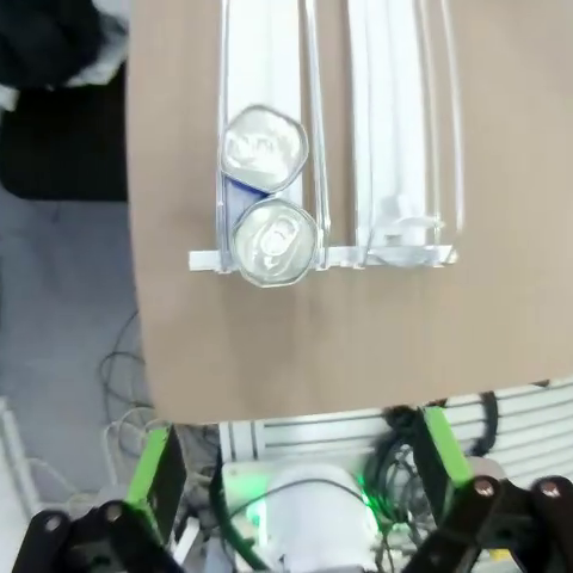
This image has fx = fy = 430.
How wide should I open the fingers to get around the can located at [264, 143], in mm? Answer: 50
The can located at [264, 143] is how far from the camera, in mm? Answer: 242
